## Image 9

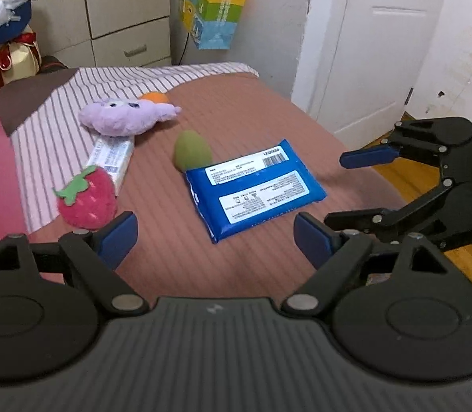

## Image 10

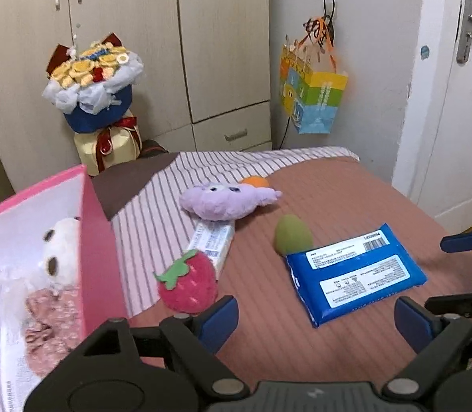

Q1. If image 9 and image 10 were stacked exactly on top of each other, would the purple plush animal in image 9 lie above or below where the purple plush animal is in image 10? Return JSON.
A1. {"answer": "above"}

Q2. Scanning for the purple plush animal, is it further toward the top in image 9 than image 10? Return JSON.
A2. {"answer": "yes"}

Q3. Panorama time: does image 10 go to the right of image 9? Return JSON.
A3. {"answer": "no"}

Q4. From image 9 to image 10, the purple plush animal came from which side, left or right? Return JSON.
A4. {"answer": "left"}

